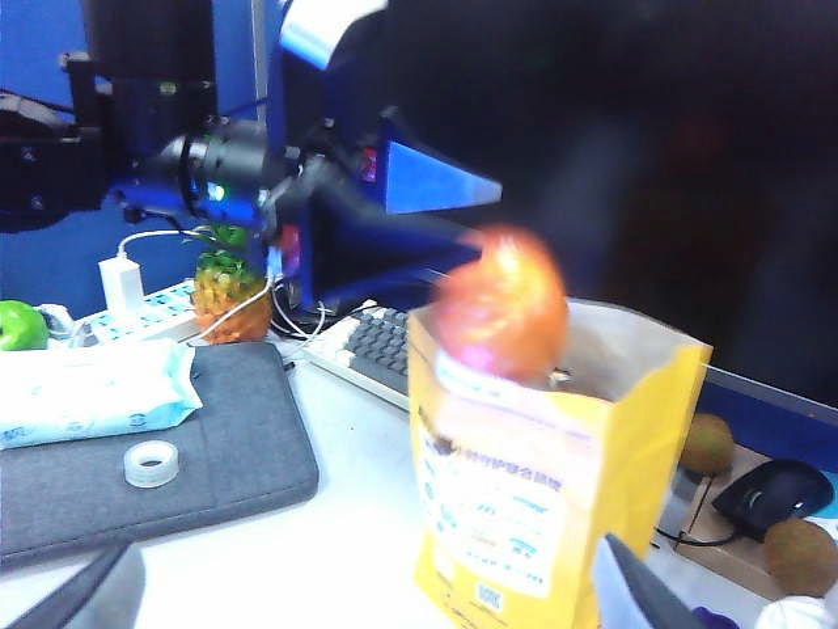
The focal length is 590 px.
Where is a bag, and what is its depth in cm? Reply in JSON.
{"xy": [530, 472], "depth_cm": 35.0}
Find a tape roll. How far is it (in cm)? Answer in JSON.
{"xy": [149, 461], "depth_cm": 57.6}
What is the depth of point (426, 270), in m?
0.285
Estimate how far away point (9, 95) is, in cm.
29.2
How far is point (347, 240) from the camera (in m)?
0.284
